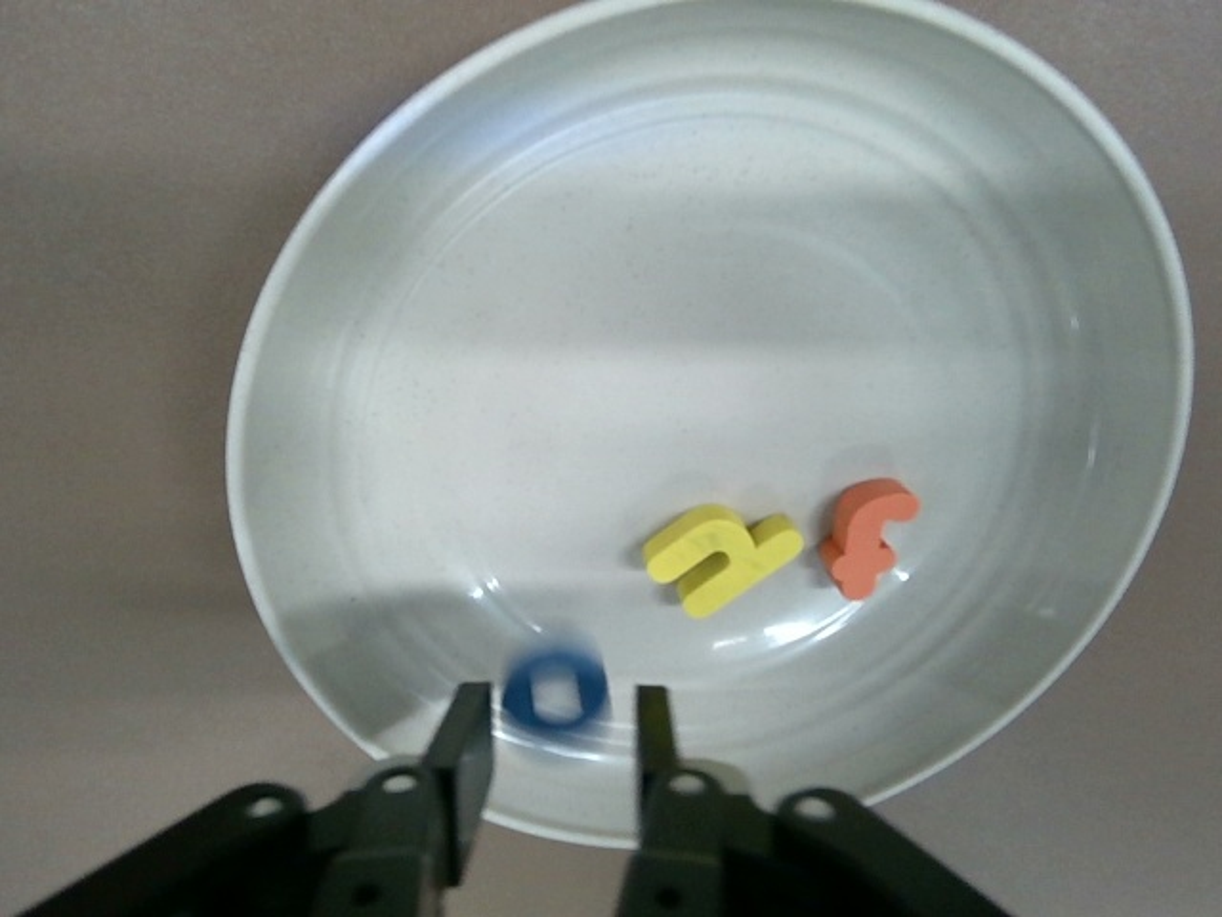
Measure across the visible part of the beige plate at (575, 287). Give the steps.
True size ≈ 19.0 cm
Edges: (228, 424), (1186, 424)
Size in pixels = 1186 − 228 = 958 px
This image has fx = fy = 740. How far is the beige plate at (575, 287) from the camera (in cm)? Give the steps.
Distance from the camera = focal length × true size ÷ size in pixels = 740 × 19.0 ÷ 958 = 14.7 cm
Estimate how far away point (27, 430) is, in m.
0.16
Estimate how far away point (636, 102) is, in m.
0.13
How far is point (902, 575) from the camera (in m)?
0.19
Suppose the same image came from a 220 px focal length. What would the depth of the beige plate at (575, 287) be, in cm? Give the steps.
Distance from the camera = focal length × true size ÷ size in pixels = 220 × 19.0 ÷ 958 = 4.4 cm
